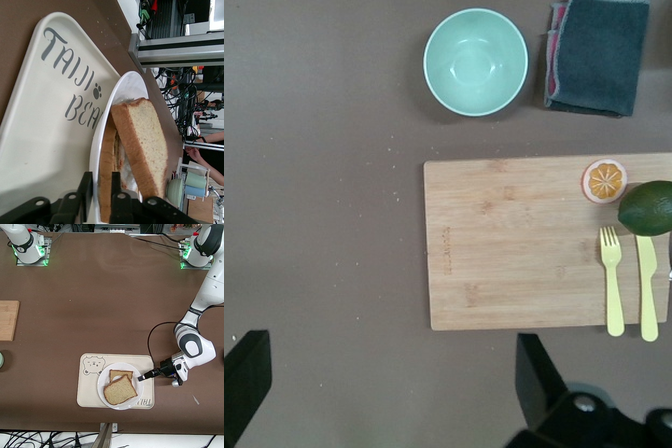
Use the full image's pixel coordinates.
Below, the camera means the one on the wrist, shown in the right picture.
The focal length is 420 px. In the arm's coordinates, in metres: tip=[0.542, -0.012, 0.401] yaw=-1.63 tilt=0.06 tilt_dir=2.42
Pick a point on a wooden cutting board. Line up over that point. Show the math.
Wooden cutting board: at (549, 242)
Spot straight below the gripper: (424, 188)
Gap right in the image ≈ 0.167 m
Gap up in the image ≈ -0.074 m
Image right, in the arm's axes = (cos(yaw), sin(yaw)) = (cos(-1.63), sin(-1.63)) = (-0.059, -0.998)
Image up, in the arm's axes = (-sin(yaw), cos(yaw)) = (0.998, -0.059)
Move = gap right * image right + gap up * image up = 0.167 * (-0.059, -0.998) + (-0.074) * (0.998, -0.059) = (-0.084, -0.162) m
Target = tip + move = (0.542, -0.012) + (-0.084, -0.162) = (0.458, -0.174) m
Length of the move = sqrt((-0.084)^2 + (-0.162)^2) = 0.182 m
Already lined up (within 0.02 m)? 0.182 >= 0.02, so no
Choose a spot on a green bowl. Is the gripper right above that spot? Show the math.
Green bowl: at (475, 61)
Spot straight below the gripper: (424, 188)
Gap right in the image ≈ 0.065 m
Gap up in the image ≈ 0.160 m
Image right, in the arm's axes = (cos(yaw), sin(yaw)) = (cos(-1.63), sin(-1.63)) = (-0.059, -0.998)
Image up, in the arm's axes = (-sin(yaw), cos(yaw)) = (0.998, -0.059)
Move = gap right * image right + gap up * image up = 0.065 * (-0.059, -0.998) + 0.160 * (0.998, -0.059) = (0.156, -0.074) m
Target = tip + move = (0.542, -0.012) + (0.156, -0.074) = (0.698, -0.086) m
Length of the move = sqrt(0.156^2 + (-0.074)^2) = 0.173 m
Lined up (within 0.02 m)? 0.173 >= 0.02, so no
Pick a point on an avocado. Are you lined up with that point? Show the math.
Avocado: at (657, 206)
Spot straight below the gripper: (424, 188)
Gap right in the image ≈ 0.274 m
Gap up in the image ≈ -0.013 m
Image right, in the arm's axes = (cos(yaw), sin(yaw)) = (cos(-1.63), sin(-1.63)) = (-0.059, -0.998)
Image up, in the arm's axes = (-sin(yaw), cos(yaw)) = (0.998, -0.059)
Move = gap right * image right + gap up * image up = 0.274 * (-0.059, -0.998) + (-0.013) * (0.998, -0.059) = (-0.029, -0.273) m
Target = tip + move = (0.542, -0.012) + (-0.029, -0.273) = (0.513, -0.285) m
Length of the move = sqrt((-0.029)^2 + (-0.273)^2) = 0.275 m
Lined up (within 0.02 m)? 0.275 >= 0.02, so no
